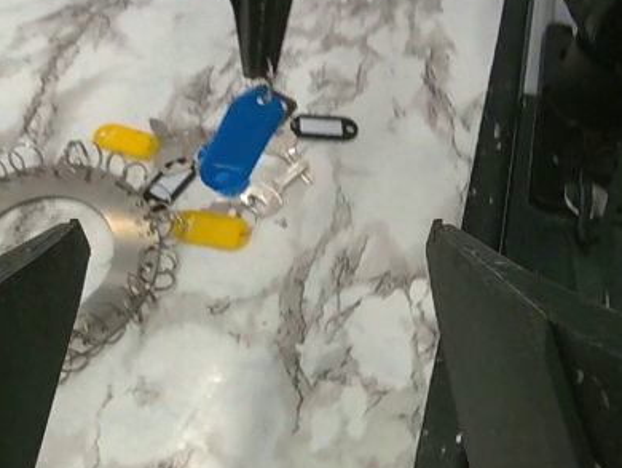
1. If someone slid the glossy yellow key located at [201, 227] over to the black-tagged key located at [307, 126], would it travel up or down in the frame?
up
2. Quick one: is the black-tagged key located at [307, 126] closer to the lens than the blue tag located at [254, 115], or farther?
farther
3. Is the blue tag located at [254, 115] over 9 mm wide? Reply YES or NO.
YES
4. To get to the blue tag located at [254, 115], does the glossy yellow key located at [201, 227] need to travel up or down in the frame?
up
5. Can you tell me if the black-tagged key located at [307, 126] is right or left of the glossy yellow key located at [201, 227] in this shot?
right
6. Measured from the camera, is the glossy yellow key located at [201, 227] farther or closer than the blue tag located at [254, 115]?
farther
